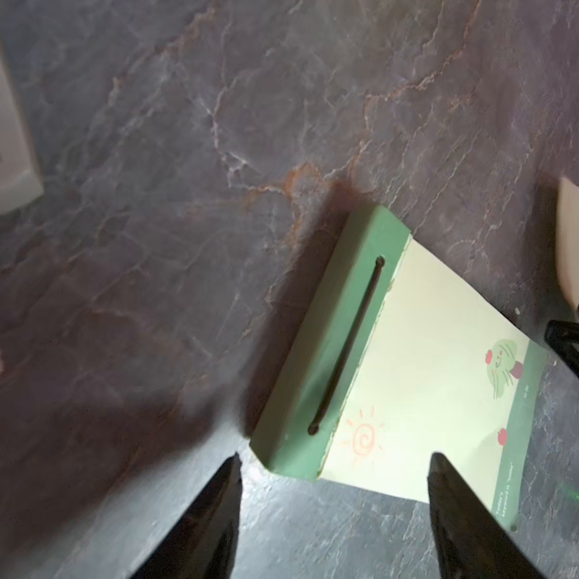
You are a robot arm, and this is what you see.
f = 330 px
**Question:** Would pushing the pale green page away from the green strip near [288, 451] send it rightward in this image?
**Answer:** yes

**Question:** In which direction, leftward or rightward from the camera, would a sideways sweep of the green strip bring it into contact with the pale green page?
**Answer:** rightward

